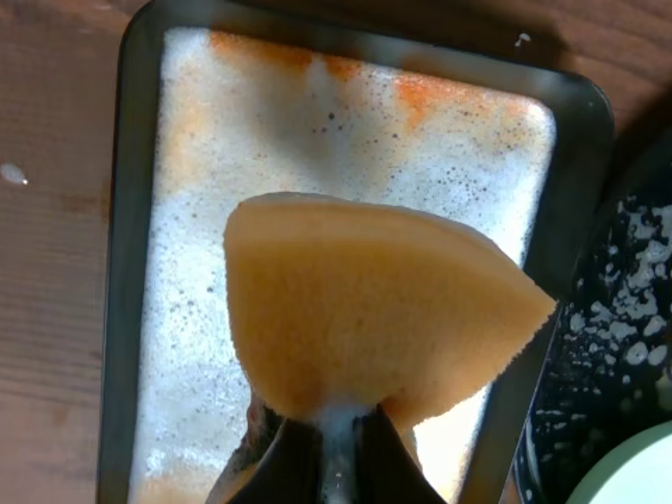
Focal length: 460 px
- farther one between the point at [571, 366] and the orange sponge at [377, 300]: the point at [571, 366]
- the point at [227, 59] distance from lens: 7.5 inches
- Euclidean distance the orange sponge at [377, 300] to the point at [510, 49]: 6.4 inches
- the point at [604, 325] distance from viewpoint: 9.3 inches
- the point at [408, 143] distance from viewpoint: 8.0 inches
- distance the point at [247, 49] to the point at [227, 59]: 0.4 inches
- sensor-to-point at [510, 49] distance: 8.1 inches
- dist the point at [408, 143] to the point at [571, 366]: 5.9 inches
